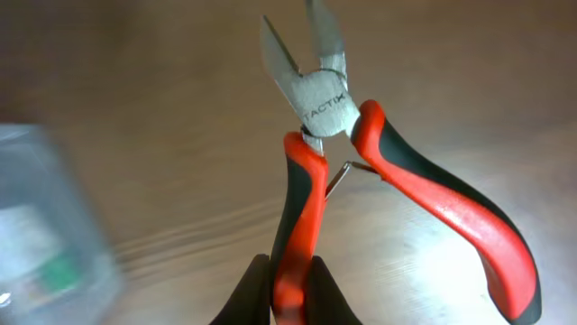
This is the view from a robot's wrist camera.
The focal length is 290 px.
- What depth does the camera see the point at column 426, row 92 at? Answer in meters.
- Roughly 0.243 m from the viewpoint.
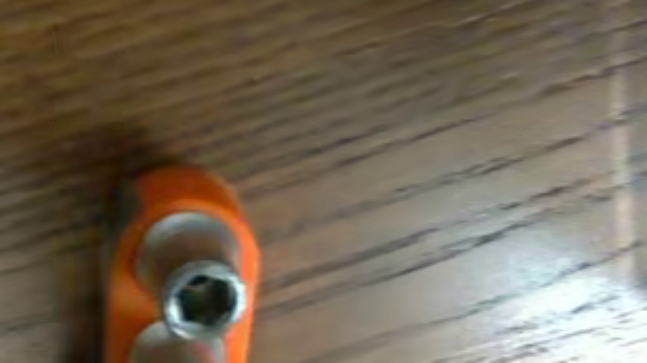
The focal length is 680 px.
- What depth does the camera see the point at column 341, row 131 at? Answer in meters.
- Roughly 0.084 m from the viewpoint.
